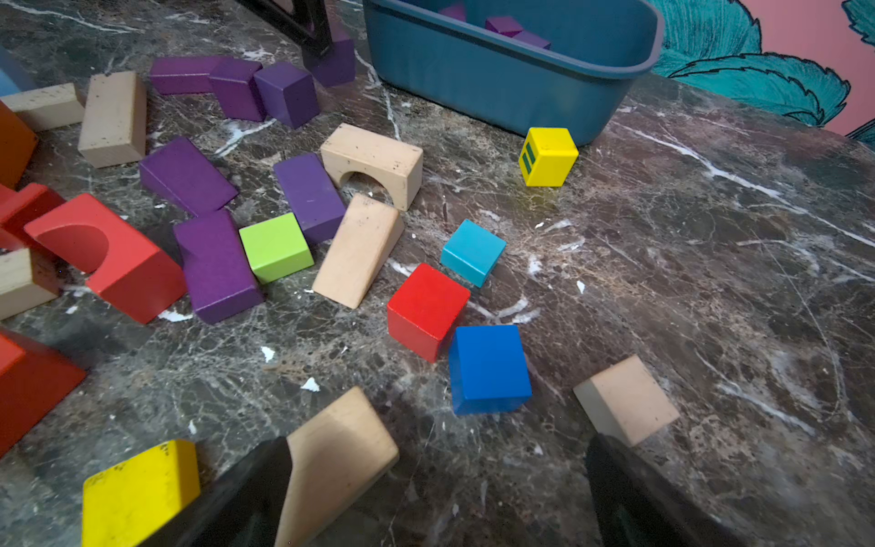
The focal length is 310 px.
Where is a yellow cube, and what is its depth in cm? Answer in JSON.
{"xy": [548, 156], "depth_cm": 21.4}
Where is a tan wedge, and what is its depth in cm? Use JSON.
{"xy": [336, 454], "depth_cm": 11.0}
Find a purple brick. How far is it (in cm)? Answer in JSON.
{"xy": [333, 62], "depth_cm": 23.9}
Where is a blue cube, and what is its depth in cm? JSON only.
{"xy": [488, 370], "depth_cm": 13.0}
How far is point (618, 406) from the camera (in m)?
0.14
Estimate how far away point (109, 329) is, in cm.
15.4
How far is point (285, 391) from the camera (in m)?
0.15
